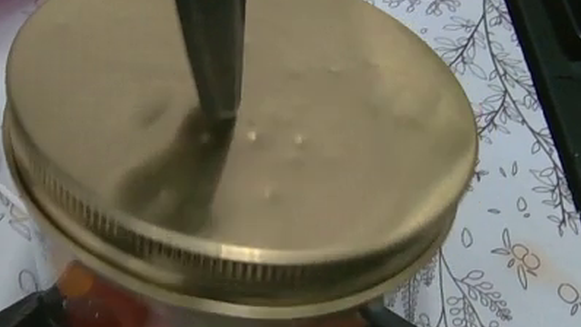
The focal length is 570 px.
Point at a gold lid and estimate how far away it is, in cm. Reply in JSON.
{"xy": [295, 213], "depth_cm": 8.2}
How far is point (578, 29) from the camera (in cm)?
21.4
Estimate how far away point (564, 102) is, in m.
0.202
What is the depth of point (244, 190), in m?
0.083
